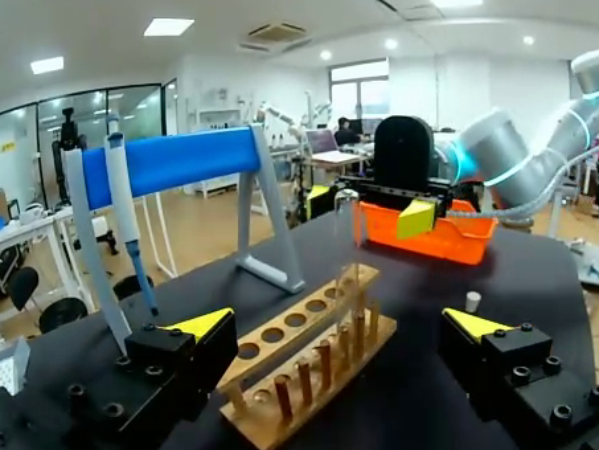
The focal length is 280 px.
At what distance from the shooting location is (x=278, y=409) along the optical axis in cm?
23.6

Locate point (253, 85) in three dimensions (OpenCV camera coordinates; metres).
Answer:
(-0.956, -2.645, 4.879)

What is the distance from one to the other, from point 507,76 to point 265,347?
549.4 centimetres

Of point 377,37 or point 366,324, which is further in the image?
point 377,37

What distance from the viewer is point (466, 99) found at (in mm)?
4077

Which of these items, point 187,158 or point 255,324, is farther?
point 255,324

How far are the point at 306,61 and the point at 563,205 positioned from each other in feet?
18.540

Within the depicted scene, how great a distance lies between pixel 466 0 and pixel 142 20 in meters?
3.851

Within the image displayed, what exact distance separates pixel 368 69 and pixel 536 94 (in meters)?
3.531

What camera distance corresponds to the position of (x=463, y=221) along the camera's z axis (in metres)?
0.574

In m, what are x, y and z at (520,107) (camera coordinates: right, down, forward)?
(3.760, -2.025, 3.429)

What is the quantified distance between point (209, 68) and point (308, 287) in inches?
196.43

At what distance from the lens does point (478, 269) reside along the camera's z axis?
46.2 cm

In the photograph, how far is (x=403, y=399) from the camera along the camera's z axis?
0.241 metres

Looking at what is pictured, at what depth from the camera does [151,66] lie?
4.272 m

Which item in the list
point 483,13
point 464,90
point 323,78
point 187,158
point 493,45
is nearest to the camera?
point 187,158

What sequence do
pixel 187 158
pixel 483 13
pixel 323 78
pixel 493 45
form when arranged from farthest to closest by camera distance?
pixel 323 78 > pixel 493 45 > pixel 483 13 > pixel 187 158

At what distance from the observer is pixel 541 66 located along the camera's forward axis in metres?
2.875

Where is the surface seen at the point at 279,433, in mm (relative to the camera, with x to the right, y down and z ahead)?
(-26, 193, 208)

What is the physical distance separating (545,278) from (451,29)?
13.821ft

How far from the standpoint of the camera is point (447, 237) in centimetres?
49.1

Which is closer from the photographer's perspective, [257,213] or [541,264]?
[541,264]

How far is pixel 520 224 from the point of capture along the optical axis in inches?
69.27
